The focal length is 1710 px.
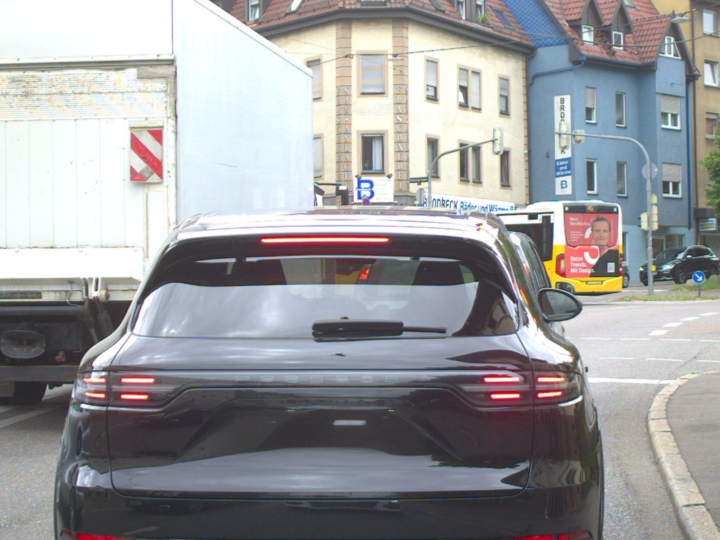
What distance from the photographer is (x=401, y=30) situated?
6913cm

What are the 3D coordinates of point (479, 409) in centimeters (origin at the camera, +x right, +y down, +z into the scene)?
(39, 45, 556)

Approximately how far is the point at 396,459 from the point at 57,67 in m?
8.45

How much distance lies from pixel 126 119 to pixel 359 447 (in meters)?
8.08

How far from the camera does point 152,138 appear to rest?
1302cm

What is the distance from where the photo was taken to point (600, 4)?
7857cm

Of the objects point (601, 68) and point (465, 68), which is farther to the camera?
point (601, 68)

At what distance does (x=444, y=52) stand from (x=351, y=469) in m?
66.3

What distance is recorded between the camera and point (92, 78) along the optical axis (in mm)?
13292

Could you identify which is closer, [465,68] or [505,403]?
[505,403]

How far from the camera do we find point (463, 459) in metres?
5.45

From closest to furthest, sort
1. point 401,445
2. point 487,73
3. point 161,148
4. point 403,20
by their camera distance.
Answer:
1. point 401,445
2. point 161,148
3. point 403,20
4. point 487,73

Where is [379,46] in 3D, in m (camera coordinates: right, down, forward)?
(0.78, -8.95, 69.09)

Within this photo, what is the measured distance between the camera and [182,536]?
5624mm

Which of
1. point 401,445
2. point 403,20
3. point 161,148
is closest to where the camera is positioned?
point 401,445

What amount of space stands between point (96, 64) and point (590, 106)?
216ft

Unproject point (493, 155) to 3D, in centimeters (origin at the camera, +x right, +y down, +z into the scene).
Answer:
(584, -498, 7480)

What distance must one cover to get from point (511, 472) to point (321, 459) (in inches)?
24.3

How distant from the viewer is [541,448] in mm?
5584

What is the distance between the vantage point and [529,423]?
5.61 metres

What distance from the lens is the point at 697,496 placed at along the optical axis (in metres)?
9.51

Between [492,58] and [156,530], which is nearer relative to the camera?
[156,530]

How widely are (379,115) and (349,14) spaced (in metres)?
4.25
